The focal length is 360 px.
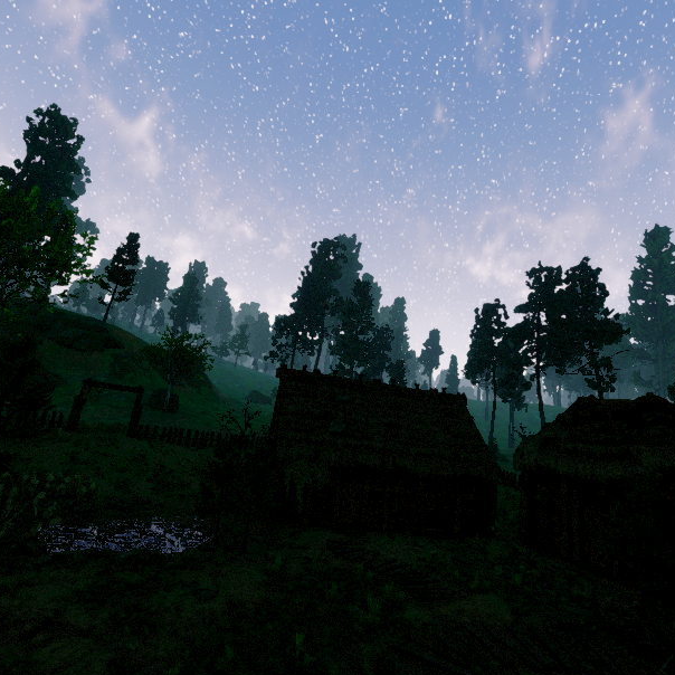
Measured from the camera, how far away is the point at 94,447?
73.4 feet

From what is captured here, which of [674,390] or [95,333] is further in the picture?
[674,390]

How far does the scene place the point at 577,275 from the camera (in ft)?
217

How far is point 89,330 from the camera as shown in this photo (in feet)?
172

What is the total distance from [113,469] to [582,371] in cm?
7299

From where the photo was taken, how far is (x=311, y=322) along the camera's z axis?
71831 mm

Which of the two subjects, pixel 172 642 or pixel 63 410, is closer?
pixel 172 642

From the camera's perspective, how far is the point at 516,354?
2586 inches

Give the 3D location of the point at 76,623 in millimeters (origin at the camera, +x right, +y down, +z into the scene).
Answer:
(-4653, 5103, 6402)

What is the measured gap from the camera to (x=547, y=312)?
209ft

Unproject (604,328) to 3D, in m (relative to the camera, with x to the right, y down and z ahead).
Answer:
(42.64, -1.49, 56.69)

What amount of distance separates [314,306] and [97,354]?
37.5 metres

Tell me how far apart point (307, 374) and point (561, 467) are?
45.0 feet

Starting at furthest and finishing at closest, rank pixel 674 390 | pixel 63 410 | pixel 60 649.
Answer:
pixel 674 390 → pixel 63 410 → pixel 60 649

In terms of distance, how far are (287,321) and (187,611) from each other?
209ft

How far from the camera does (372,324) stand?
259 ft

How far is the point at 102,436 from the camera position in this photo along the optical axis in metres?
25.3

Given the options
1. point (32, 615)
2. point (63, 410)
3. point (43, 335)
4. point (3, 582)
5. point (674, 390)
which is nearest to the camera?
point (32, 615)

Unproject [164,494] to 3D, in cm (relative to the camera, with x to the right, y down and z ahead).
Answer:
(-909, 830, 1892)

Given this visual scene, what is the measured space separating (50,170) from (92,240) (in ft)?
213

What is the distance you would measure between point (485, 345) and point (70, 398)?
65549 millimetres

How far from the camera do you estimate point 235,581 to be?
9431 mm

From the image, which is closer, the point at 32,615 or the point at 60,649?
the point at 60,649
